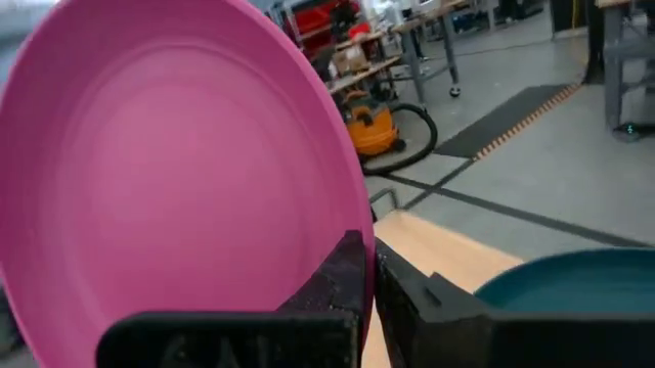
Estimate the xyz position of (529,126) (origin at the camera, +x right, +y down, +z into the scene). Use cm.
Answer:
(150.0, -44.4, 245.2)

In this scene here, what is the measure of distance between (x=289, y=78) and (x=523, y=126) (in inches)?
111.01

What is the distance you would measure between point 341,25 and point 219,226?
431.6 cm

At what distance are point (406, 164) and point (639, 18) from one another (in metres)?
1.551

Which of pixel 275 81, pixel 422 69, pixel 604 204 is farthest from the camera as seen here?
pixel 422 69

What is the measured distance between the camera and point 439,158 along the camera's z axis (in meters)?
2.524

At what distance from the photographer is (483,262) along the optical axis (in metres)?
0.283

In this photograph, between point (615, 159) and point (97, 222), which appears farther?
point (615, 159)

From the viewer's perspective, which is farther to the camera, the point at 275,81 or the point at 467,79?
the point at 467,79

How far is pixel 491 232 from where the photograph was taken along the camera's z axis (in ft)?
5.531

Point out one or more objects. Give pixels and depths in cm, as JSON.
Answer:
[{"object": "magenta plate", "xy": [154, 175], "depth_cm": 14.9}]

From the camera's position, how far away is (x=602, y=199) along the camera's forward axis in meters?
1.611

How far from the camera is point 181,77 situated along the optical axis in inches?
5.57

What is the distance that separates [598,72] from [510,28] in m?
3.000

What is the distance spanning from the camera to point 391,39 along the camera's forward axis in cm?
336.5

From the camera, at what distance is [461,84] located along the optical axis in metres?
3.747

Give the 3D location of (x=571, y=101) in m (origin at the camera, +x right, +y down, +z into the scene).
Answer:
(1.892, -0.654, 2.551)

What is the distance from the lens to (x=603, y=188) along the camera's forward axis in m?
1.673
